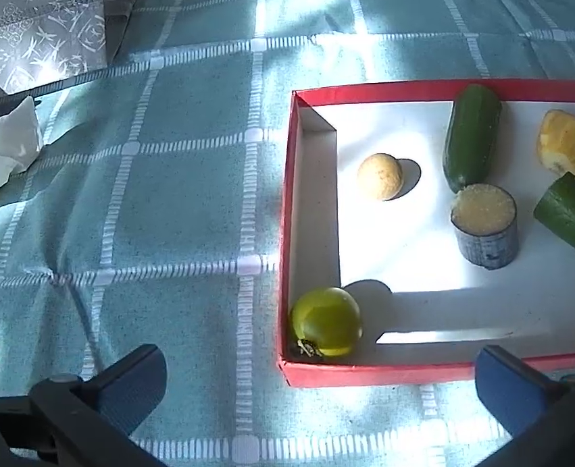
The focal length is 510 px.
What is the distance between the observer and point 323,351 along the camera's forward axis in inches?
8.71

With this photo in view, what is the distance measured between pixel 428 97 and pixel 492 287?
137 mm

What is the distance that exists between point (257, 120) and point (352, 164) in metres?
0.082

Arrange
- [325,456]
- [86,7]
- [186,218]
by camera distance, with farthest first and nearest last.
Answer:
1. [86,7]
2. [186,218]
3. [325,456]

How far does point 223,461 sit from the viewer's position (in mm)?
220

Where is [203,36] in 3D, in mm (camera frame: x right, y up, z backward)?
(-78, 178, -427)

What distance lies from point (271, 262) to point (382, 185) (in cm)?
7.8

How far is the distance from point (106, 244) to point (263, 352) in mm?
127

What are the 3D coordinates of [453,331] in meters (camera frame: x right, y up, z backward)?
(0.084, -0.050, -0.242)

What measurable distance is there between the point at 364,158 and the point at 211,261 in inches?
4.27

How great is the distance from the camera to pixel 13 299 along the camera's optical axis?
0.290 m

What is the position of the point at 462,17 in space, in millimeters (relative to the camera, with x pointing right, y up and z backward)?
(157, 198, -409)

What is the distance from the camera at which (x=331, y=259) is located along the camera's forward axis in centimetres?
27.7

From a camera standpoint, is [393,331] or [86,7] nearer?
[393,331]

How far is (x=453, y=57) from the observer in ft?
1.231

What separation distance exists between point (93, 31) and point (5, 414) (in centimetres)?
39.2

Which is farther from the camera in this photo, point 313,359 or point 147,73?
point 147,73

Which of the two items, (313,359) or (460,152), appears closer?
(313,359)

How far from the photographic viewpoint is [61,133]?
377mm

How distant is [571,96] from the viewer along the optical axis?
11.97 inches

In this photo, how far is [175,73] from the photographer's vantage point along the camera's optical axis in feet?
1.316

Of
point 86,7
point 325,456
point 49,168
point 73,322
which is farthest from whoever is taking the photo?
point 86,7

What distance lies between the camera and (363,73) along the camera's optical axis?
37.2 cm
